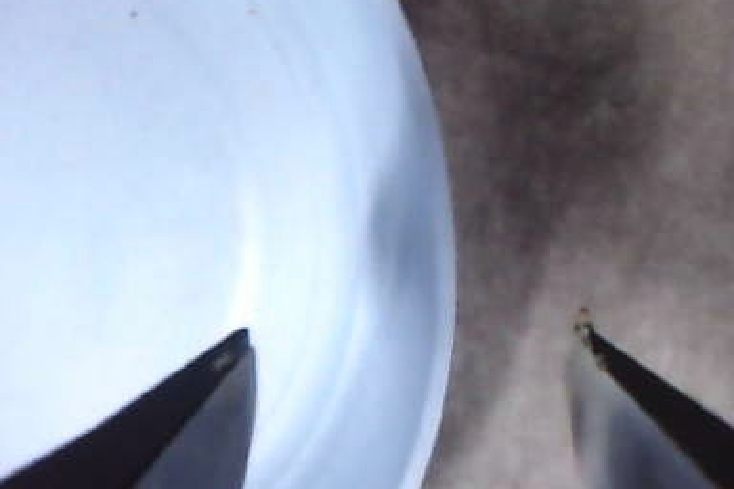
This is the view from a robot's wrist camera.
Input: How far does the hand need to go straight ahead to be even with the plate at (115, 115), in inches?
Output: 2.2 in along the approach axis.
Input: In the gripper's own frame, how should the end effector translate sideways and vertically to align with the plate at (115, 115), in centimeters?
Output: Move the gripper 5.8 cm left and 2.5 cm up.
